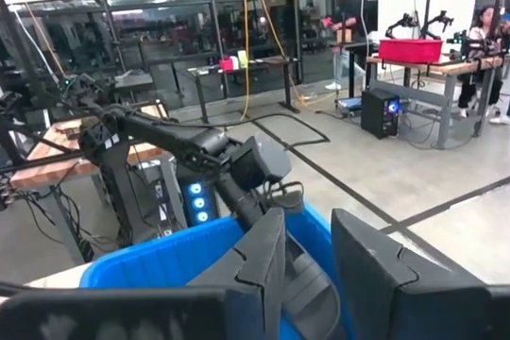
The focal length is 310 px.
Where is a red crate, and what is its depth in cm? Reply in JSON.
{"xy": [417, 51], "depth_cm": 314.6}
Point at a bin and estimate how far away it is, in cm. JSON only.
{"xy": [161, 263], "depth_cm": 60.7}
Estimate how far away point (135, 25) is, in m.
4.467
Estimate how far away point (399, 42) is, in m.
3.255
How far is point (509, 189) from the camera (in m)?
2.472
